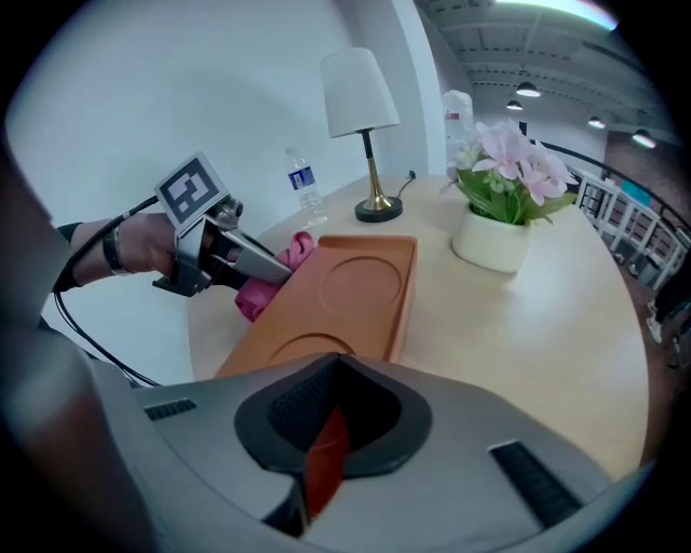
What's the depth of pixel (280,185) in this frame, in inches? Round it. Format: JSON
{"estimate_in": 22}
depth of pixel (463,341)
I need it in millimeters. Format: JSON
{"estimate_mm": 153}
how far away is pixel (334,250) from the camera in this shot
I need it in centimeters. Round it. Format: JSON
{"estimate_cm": 21}
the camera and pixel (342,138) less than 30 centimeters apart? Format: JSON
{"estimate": false}
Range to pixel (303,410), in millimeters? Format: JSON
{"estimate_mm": 68}
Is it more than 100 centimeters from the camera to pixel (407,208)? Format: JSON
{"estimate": false}
